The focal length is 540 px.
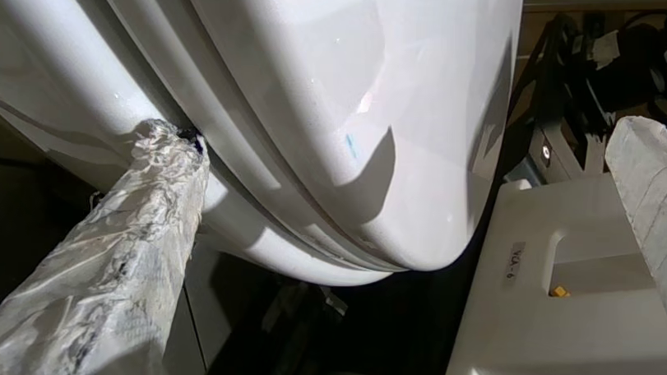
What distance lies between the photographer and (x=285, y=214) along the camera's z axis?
6.06 inches

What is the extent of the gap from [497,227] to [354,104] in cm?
29.1

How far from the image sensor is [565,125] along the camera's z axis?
0.563 m

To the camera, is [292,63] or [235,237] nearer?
[292,63]

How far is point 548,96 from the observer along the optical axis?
0.522m

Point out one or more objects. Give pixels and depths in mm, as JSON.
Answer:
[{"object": "glossy white ceramic toilet bowl", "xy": [80, 73], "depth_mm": 107}]

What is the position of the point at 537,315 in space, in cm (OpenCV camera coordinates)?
(12.3, 7.7, 31.8)

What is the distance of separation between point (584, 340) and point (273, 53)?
0.264 metres

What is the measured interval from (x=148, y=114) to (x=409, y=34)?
7.7cm

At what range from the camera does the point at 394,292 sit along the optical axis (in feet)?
1.494

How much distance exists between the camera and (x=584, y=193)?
372 millimetres

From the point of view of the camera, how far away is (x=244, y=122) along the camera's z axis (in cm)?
12.0

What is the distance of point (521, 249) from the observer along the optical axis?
36.1cm

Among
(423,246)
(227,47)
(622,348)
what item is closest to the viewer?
(227,47)

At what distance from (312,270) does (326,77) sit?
0.094m

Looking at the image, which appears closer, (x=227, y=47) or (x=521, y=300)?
(x=227, y=47)

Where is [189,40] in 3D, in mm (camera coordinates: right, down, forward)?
(-28, -29, 106)

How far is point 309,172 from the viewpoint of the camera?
13.3 centimetres
